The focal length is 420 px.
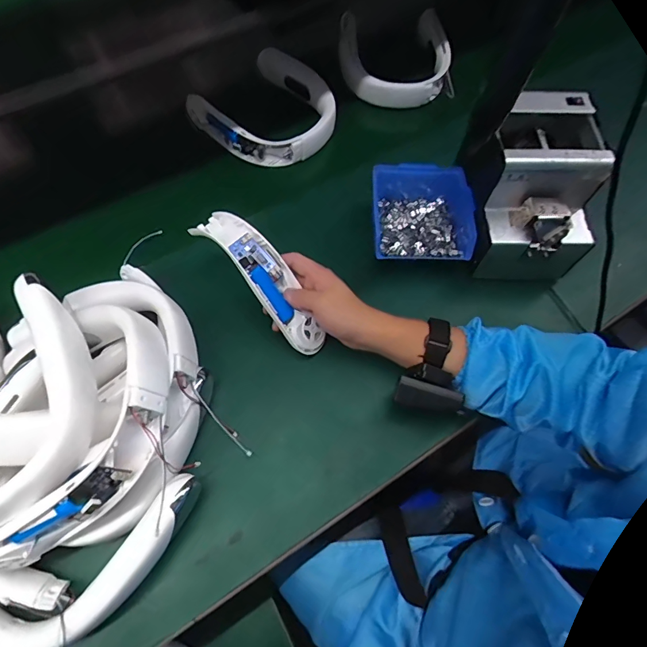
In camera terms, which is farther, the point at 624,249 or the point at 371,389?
the point at 624,249

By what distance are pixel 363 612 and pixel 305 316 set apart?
36.0 centimetres

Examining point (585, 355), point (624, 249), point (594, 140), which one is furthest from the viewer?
point (624, 249)

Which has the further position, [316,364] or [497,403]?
[316,364]

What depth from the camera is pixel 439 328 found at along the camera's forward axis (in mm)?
459

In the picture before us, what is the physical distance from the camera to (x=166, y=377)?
0.38m

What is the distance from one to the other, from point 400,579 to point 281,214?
0.51 metres

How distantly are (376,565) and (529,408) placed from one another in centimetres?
26.6

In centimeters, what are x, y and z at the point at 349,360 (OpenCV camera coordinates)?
(3.0, 4.4, 49.0)

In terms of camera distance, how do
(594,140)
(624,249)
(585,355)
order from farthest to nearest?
(624,249) → (594,140) → (585,355)

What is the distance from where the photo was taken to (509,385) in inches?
16.51

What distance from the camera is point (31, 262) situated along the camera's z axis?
2.462ft

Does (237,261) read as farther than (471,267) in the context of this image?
No

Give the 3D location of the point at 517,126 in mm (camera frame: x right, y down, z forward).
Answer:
(232, -235, 497)

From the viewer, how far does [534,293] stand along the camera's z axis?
564 mm

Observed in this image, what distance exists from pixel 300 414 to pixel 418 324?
168 mm

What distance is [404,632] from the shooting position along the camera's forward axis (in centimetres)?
45.7

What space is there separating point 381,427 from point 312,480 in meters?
0.10

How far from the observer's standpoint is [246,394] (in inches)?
18.65

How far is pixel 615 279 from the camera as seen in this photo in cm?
64.5

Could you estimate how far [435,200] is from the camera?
592 mm

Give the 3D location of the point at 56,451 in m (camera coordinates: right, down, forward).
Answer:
(-0.221, 0.106, 0.344)

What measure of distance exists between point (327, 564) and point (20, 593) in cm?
32.9
